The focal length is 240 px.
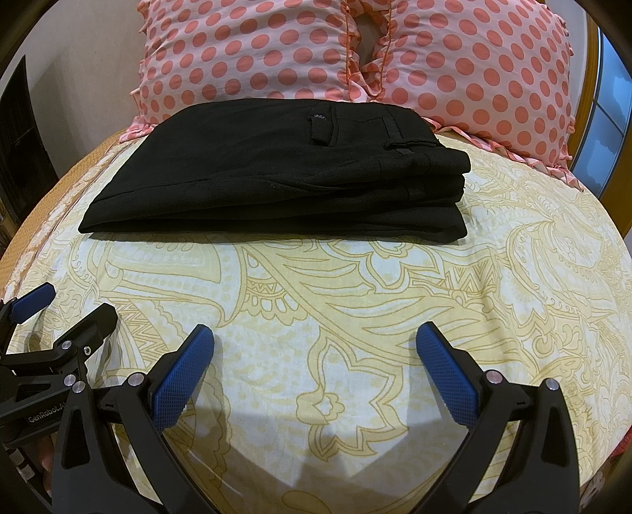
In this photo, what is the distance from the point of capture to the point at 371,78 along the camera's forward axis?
13.24 inches

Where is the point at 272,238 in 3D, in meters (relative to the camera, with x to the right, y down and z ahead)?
(-0.028, -0.012, 0.154)

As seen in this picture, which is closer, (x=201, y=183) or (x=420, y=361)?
(x=420, y=361)

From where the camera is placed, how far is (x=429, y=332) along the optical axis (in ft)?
0.32

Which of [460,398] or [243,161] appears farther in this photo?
[243,161]

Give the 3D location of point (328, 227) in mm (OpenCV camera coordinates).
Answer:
(8, -19, 153)

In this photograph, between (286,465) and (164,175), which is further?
(164,175)

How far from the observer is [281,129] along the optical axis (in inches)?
7.87

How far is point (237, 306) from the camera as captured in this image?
123mm

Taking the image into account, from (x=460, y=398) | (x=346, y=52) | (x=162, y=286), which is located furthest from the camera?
(x=346, y=52)

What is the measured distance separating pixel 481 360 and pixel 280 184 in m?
0.14

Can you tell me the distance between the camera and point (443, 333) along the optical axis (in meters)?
0.11

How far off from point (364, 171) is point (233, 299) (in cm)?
10.2

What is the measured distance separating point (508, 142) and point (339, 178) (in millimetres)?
363

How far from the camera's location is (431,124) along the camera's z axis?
0.959ft

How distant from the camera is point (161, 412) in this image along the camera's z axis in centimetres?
5.4

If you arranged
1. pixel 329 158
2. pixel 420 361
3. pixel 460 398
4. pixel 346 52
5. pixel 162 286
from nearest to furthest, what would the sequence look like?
pixel 460 398
pixel 420 361
pixel 162 286
pixel 329 158
pixel 346 52

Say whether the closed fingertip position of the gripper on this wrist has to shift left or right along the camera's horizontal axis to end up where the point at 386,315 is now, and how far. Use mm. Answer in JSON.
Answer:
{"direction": "right", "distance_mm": 36}

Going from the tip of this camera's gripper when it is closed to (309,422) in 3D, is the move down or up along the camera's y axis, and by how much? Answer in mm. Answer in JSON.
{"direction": "down", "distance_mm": 34}

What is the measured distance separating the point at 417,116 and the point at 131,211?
28.9 centimetres

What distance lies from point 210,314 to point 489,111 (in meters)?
0.43

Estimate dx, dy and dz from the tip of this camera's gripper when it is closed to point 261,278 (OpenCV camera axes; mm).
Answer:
(-31, -25, 4)

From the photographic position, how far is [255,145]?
18.8 cm

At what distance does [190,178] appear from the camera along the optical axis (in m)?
0.17

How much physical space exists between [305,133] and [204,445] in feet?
0.77

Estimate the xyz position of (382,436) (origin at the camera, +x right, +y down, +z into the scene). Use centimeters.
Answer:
(2.9, 7.7, 8.2)

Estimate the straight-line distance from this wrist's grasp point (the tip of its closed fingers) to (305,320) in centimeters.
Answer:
1.4
